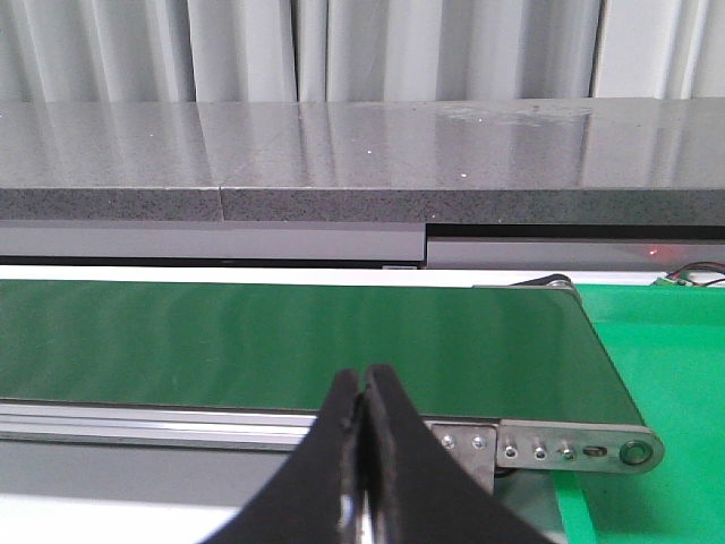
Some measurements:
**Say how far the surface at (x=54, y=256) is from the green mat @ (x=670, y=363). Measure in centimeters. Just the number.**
64.8

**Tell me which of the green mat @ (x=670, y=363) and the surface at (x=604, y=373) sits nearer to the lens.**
surface at (x=604, y=373)

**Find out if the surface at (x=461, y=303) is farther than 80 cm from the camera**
Nope

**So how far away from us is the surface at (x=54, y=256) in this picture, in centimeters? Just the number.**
66.3

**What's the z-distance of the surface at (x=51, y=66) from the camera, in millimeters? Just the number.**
1191

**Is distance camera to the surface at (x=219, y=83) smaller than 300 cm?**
Yep

